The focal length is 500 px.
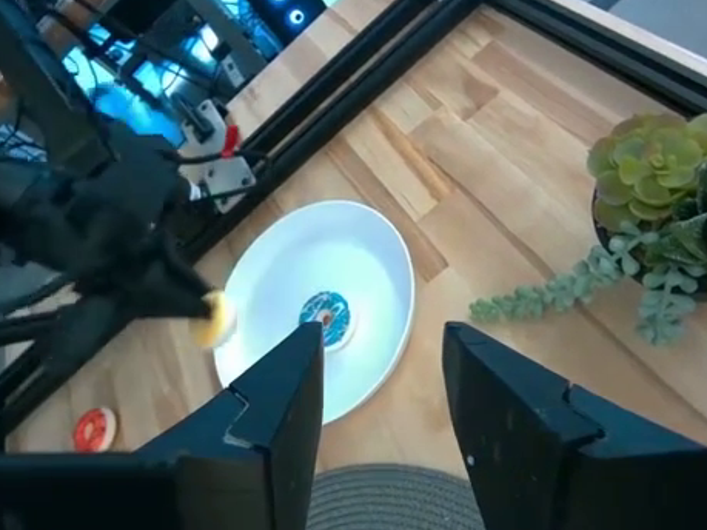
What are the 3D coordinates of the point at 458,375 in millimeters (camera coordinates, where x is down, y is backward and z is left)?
(21, -97, -20)

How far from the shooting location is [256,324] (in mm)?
437

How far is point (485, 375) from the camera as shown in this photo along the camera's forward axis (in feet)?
0.27

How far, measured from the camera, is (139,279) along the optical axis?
0.34 m

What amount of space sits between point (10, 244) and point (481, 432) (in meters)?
0.31

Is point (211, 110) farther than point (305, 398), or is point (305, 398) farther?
point (211, 110)

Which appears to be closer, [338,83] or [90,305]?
[90,305]

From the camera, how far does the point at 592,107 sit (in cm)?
37.3

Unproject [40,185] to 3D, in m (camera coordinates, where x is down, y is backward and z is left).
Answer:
(-0.049, -0.302, 0.192)

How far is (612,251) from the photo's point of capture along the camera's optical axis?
270 mm

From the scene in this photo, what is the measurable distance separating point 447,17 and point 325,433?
38.7 centimetres

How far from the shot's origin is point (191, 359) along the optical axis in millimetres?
480

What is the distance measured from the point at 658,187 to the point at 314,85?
0.36 m

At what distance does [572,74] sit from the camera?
39.2 centimetres

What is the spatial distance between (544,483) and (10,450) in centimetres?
69.0

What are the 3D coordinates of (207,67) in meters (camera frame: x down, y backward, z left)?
(-0.818, -2.058, 0.605)

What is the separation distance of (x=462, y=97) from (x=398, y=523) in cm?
34.0

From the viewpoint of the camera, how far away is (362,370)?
367mm

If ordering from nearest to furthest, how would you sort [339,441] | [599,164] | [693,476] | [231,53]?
[693,476], [599,164], [339,441], [231,53]

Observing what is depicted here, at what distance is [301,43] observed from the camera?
1.955 feet

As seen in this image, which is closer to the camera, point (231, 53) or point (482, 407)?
point (482, 407)

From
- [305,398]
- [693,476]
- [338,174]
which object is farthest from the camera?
[338,174]

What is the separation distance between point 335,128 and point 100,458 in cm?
48.4
